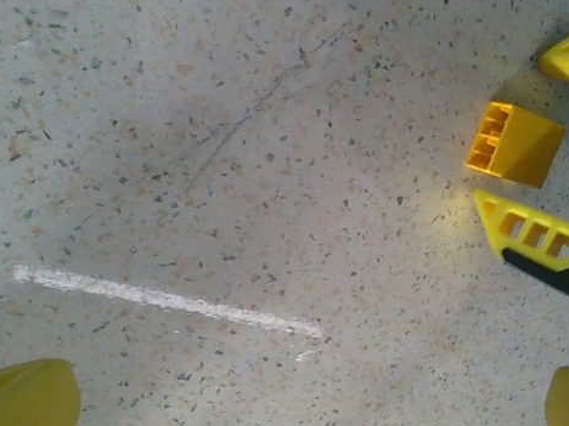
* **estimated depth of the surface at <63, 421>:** 9.1 centimeters.
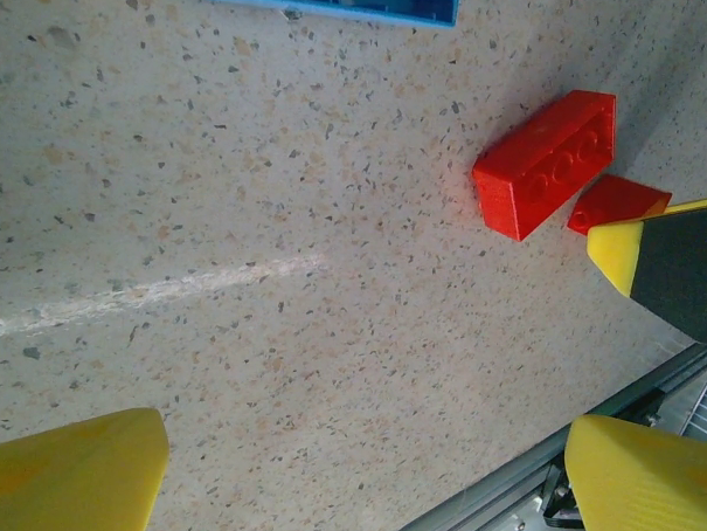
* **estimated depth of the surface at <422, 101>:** 15.9 centimeters.
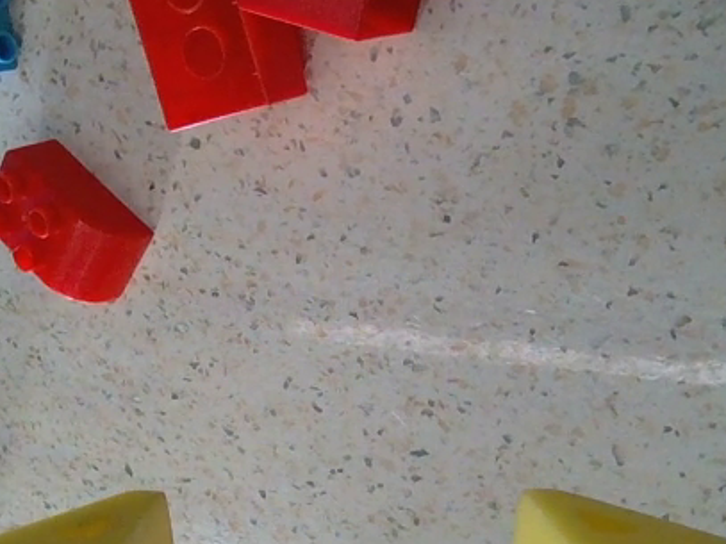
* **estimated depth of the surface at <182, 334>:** 22.8 centimeters.
